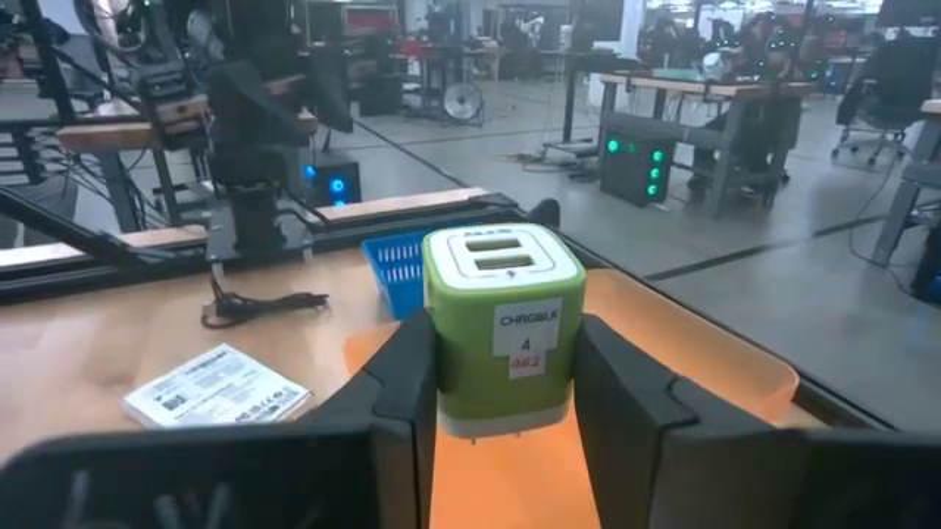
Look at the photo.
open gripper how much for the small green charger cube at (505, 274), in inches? 1.1
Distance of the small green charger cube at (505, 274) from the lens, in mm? 96
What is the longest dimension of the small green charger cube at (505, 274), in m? 0.047
